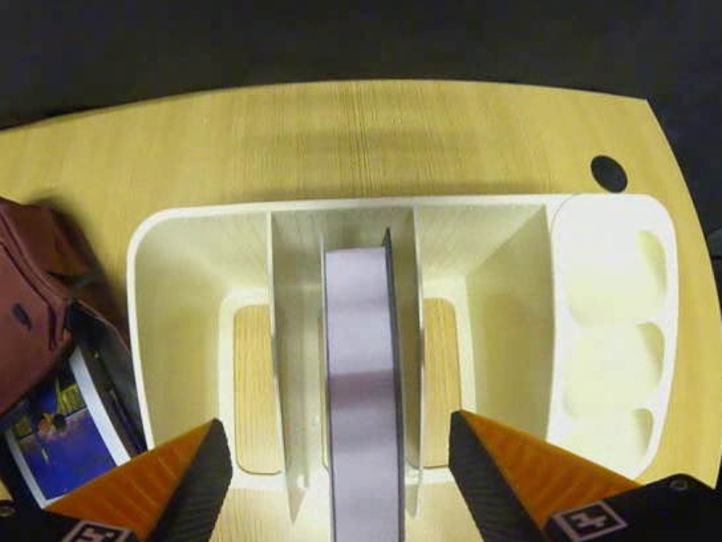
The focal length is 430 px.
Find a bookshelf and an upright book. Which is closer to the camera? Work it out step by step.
Bookshelf: at (170, 258), depth ≈ 27.2 cm
Upright book: at (364, 391), depth ≈ 15.5 cm
Comparison: 15.5 < 27.2
Closer: upright book
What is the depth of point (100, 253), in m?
0.425
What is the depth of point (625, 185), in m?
0.399
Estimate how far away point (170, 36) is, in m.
0.311
